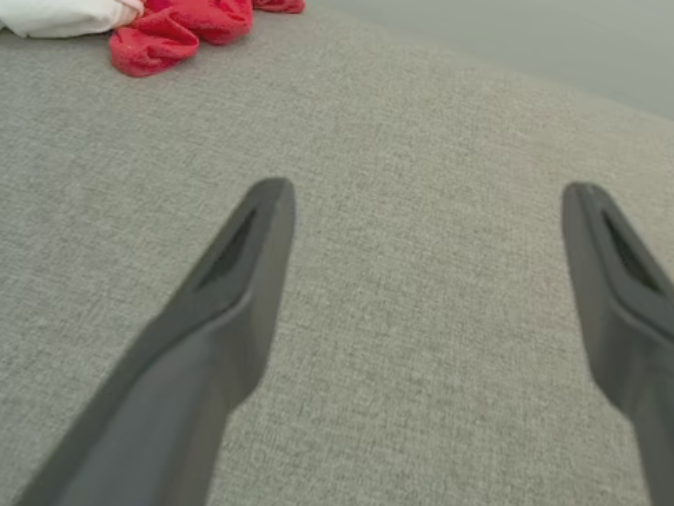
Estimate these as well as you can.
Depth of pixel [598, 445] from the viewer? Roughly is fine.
22 cm
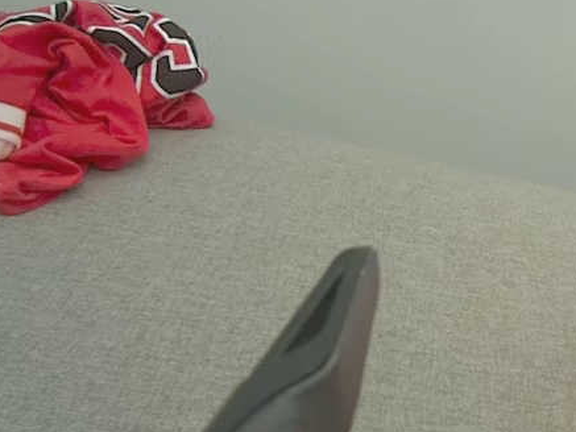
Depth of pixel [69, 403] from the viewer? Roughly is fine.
24 cm
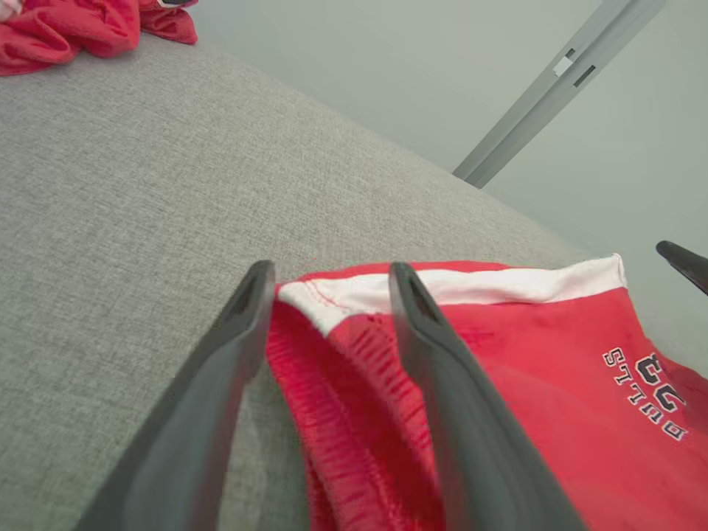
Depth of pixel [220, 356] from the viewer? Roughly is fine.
7 cm
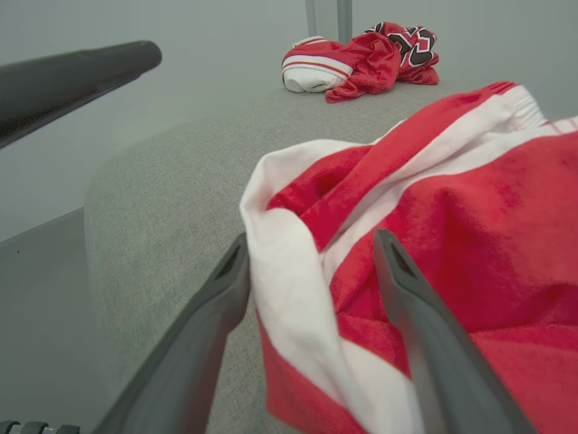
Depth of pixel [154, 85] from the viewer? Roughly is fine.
75 cm
